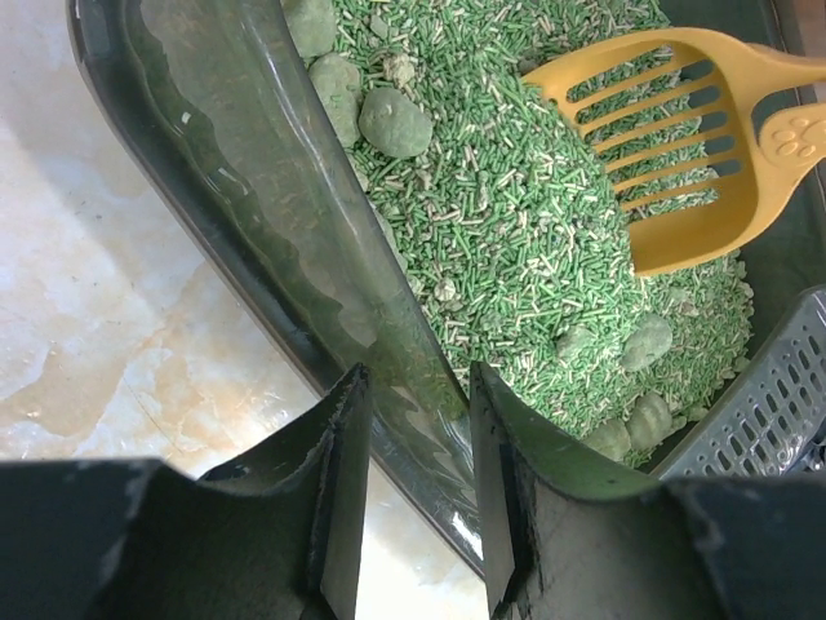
Q1. If the yellow slotted scoop located at (678,239) moves to the left, does it get farther from the gripper?
[A] Yes [B] No
A1. B

Q2. Does the distance between the green litter located at (503,213) and the gripper's forward line exceed 1.5 cm?
[A] No [B] Yes
A2. B

Q3. Does moving the gripper forward 20 cm result in the fingertips passing the green litter located at (503,213)?
[A] No [B] Yes
A3. B

Q4. Would the fingertips overshoot the yellow slotted scoop located at (678,239) if the gripper advanced 20 cm?
[A] Yes [B] No
A4. A

